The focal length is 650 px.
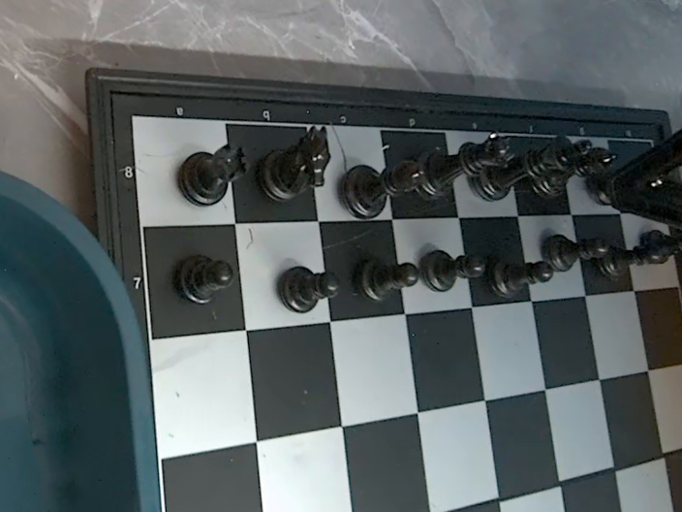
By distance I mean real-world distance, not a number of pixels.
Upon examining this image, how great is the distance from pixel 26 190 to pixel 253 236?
100 mm

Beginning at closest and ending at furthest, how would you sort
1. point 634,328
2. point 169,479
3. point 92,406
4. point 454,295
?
point 92,406 → point 169,479 → point 454,295 → point 634,328

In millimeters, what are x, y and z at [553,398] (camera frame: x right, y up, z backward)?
(86, -57, -314)

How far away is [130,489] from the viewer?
0.159 meters

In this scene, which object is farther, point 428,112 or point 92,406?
point 428,112

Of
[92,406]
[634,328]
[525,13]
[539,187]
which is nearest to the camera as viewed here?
[92,406]

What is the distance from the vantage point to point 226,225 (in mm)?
229

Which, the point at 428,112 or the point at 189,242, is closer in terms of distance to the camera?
the point at 189,242

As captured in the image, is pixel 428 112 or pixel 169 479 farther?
pixel 428 112

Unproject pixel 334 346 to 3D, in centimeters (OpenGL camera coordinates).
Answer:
(-0.5, -3.1, -25.0)

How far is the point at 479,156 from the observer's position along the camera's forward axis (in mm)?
261

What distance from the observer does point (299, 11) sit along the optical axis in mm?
288

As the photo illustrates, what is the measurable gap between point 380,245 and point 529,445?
0.104 meters

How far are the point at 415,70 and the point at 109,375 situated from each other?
0.216 m

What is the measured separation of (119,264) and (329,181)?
0.301 ft

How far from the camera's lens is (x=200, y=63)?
10.04 inches

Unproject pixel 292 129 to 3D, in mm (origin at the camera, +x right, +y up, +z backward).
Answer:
(-21, 46, -252)

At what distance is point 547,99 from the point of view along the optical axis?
377 mm

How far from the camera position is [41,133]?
0.212 meters

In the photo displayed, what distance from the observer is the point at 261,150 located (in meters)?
0.243

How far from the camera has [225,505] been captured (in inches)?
8.50

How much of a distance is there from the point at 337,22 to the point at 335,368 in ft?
0.481
